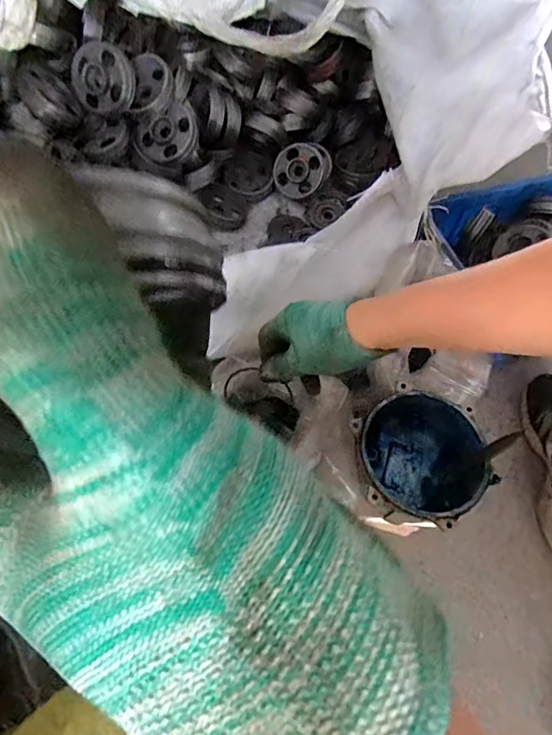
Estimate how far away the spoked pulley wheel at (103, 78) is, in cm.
65.8
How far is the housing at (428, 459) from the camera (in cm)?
56.7
